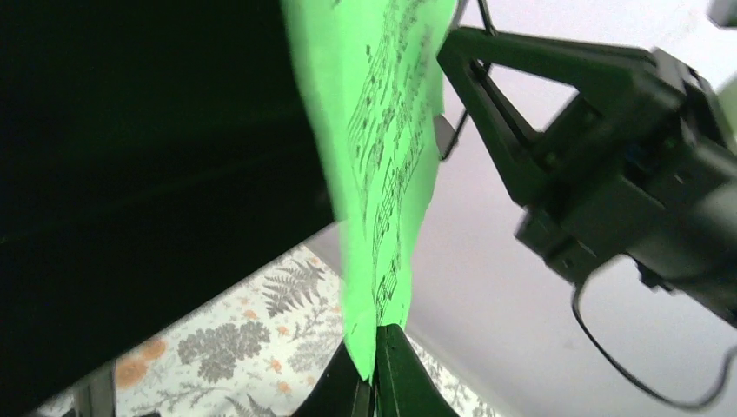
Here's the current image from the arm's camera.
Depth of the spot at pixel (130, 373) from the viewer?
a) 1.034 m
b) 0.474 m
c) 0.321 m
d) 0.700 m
b
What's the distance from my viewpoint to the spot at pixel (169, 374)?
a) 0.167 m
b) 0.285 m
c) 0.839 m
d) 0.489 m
d
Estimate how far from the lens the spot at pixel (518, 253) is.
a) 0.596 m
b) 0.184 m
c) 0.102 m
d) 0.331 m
a
